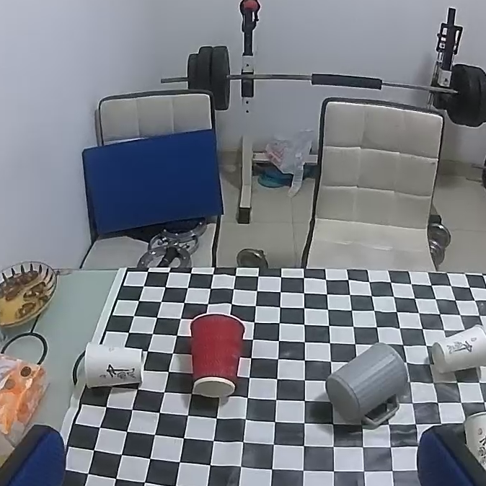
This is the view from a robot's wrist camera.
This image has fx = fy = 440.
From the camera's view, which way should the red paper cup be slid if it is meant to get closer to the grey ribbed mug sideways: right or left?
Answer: right
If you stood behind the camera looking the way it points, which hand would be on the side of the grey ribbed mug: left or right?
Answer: right
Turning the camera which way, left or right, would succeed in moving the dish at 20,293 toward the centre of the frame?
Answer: left
